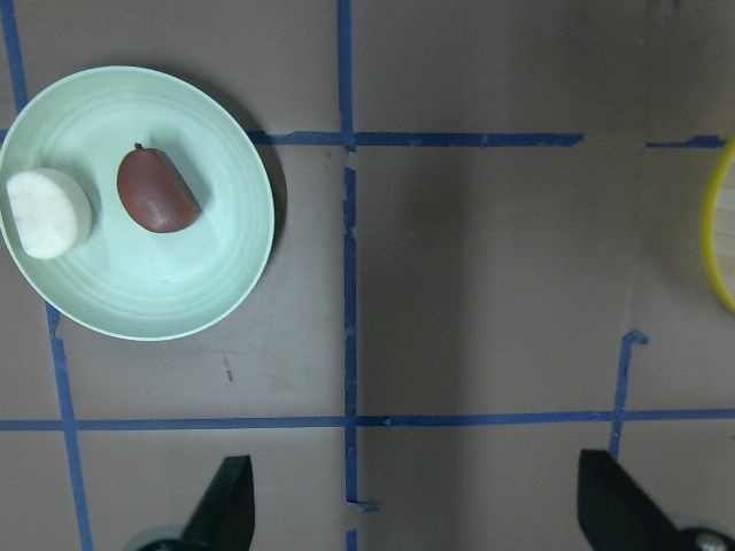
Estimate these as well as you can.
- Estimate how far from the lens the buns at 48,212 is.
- Around 37.6 cm
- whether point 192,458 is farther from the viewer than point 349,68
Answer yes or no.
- Yes
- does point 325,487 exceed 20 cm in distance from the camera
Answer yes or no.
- Yes
